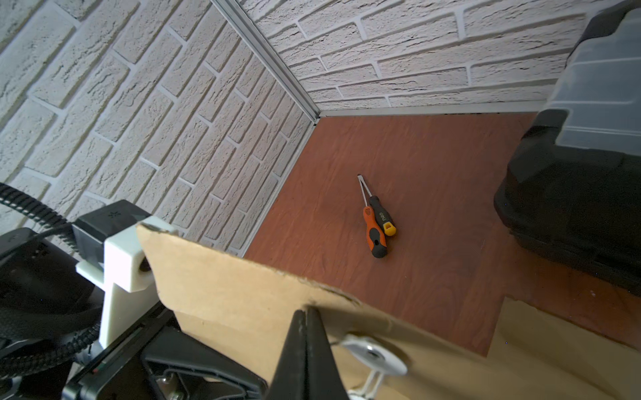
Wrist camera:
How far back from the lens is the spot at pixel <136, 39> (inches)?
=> Maybe 18.2 in.
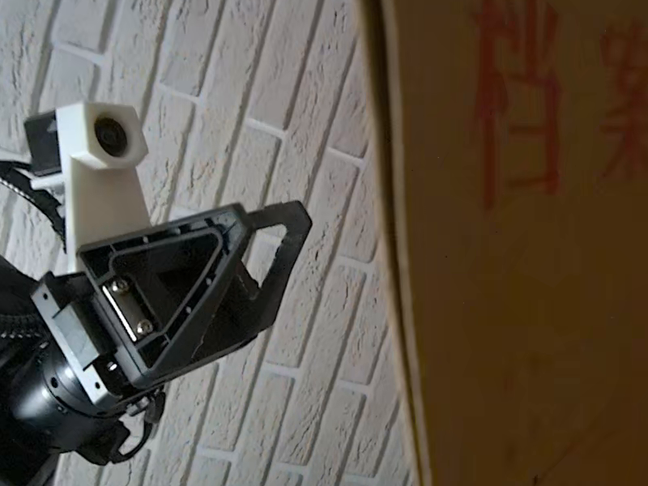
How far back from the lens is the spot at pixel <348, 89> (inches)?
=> Maybe 25.1 in.
